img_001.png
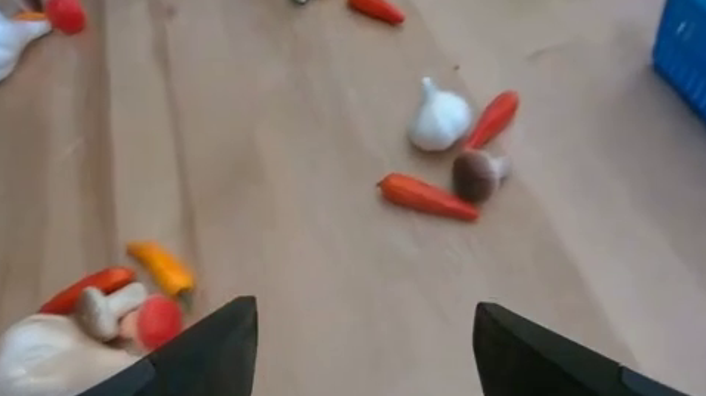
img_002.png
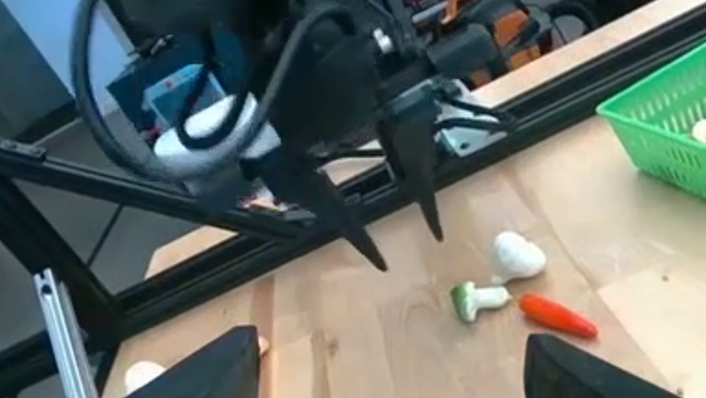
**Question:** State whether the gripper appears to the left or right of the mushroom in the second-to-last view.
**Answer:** left

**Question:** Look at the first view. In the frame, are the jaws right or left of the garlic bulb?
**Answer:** left

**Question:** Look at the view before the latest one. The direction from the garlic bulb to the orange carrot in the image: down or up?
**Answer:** down

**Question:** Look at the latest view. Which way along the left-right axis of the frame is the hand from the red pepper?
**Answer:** left

